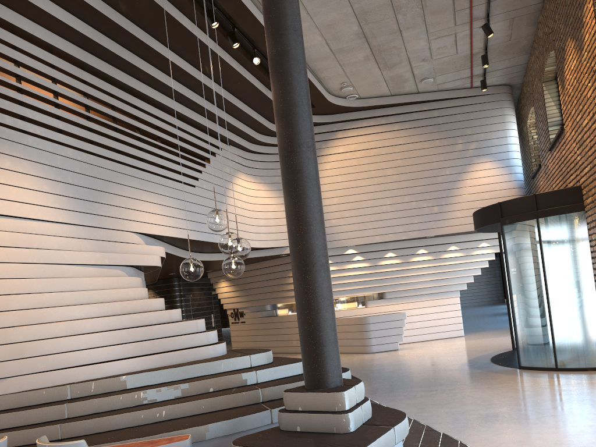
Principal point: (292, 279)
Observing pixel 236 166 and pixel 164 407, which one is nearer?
pixel 164 407

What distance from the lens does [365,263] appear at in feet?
43.8

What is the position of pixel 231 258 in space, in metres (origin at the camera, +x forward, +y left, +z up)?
(3.77, 0.45, 0.15)

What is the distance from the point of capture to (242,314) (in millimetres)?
16122

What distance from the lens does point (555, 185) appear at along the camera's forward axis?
32.2 ft

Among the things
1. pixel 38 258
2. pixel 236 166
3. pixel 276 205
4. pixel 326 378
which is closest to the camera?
pixel 326 378

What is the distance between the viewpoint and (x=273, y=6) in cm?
498

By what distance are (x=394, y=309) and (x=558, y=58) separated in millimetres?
7279

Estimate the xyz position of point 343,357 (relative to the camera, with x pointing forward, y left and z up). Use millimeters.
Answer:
(12535, -1262, -1907)

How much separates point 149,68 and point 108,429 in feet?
18.7

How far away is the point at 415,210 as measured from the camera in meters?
12.6

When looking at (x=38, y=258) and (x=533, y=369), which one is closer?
(x=38, y=258)

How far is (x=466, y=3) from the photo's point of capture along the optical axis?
8580 mm

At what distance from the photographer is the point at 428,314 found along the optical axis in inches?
554

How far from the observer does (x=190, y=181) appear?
32.2ft

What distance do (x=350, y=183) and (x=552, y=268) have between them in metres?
5.94

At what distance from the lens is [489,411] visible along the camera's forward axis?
6.03 m

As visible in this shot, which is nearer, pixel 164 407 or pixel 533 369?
pixel 164 407

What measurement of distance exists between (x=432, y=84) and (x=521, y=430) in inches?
359

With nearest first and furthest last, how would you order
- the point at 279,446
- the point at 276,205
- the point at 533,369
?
1. the point at 279,446
2. the point at 533,369
3. the point at 276,205

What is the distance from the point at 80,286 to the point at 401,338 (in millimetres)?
8338

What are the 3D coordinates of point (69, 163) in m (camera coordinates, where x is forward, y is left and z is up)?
(6.84, 2.96, 1.54)

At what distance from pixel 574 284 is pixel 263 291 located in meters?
8.98
